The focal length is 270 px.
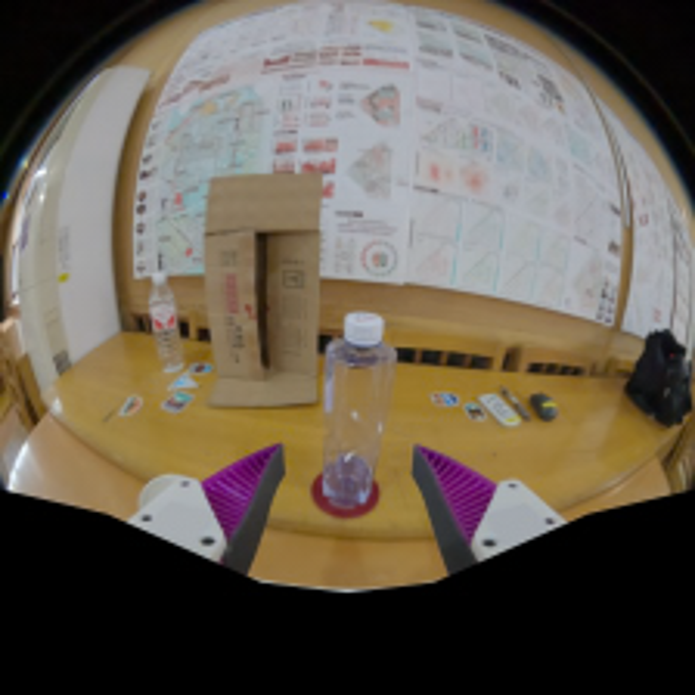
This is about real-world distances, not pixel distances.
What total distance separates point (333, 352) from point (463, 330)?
55.8 cm

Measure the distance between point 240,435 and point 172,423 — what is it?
0.136 m

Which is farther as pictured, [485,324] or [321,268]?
[485,324]

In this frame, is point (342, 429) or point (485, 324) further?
point (485, 324)

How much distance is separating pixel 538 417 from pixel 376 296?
1.598 feet

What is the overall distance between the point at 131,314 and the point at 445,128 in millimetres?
1137

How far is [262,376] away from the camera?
1.738ft

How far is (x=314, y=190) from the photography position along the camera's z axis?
0.414m

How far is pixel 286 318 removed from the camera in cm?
52.8

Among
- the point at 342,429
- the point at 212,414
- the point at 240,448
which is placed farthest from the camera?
the point at 212,414

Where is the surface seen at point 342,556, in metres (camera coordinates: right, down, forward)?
(-0.006, 0.266, 0.265)

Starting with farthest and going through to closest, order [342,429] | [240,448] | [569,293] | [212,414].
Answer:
[569,293]
[212,414]
[240,448]
[342,429]

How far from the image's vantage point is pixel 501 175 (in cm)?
49.6

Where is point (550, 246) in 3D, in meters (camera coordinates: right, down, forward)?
(0.559, -0.275, 0.549)

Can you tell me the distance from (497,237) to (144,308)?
3.596 ft

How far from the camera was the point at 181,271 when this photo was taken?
25.94 inches

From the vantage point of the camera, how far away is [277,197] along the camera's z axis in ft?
1.338

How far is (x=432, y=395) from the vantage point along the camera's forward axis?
54.6cm

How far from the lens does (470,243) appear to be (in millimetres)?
580

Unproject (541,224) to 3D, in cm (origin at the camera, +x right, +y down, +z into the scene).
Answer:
(52.0, -32.7, 53.0)

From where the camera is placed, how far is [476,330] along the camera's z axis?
67.6 cm

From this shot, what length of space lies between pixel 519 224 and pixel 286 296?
0.602m

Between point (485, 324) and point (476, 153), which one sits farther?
point (485, 324)
